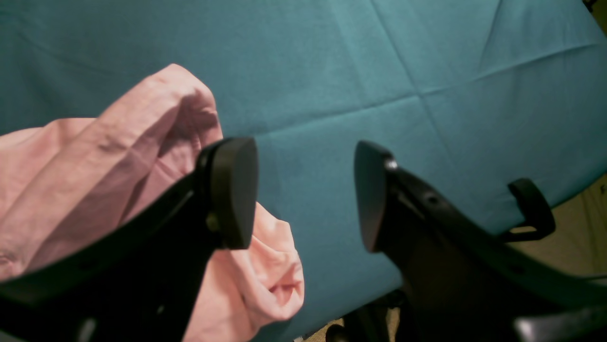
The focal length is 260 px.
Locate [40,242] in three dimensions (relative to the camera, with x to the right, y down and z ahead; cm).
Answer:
(-14.4, 3.9, 13.9)

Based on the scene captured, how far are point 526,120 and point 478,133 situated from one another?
0.086 meters

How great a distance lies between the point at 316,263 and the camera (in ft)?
0.715

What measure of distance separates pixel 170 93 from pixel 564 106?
0.482 metres

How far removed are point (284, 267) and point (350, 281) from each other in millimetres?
67

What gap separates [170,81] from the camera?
0.183 metres

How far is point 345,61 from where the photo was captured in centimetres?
28.5

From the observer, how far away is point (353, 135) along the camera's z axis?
0.260m

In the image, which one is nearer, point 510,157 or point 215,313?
point 215,313

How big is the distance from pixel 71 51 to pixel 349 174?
267mm

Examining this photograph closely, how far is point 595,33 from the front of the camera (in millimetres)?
425

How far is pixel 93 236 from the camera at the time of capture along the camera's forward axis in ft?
0.530

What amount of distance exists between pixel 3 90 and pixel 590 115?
66.4 centimetres

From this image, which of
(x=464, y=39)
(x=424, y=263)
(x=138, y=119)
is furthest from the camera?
(x=464, y=39)

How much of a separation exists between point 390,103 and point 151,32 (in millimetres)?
247

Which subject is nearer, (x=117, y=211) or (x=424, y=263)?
(x=424, y=263)

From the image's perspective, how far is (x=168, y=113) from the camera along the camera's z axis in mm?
175

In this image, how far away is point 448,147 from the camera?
282 millimetres

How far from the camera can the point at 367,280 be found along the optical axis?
22.4 centimetres

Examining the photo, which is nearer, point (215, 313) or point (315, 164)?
point (215, 313)

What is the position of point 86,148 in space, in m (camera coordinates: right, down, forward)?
(-0.129, -0.013, 0.152)

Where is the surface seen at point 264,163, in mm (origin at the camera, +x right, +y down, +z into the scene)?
(-35, -7, 233)

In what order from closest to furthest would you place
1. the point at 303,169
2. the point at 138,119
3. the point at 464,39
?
the point at 138,119 < the point at 303,169 < the point at 464,39
